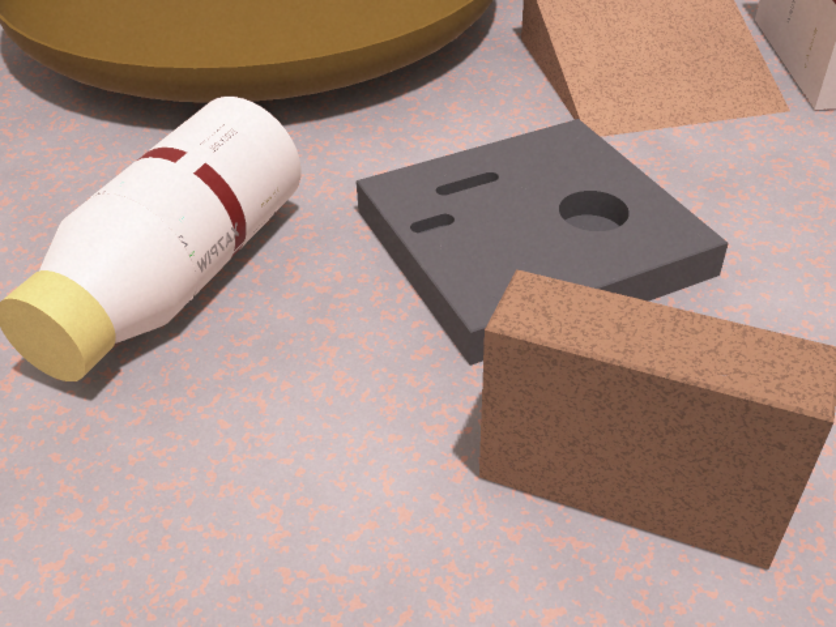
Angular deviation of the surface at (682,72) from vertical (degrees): 70
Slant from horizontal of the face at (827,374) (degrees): 0
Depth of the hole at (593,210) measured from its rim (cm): 1.0
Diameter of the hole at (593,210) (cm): 2.3
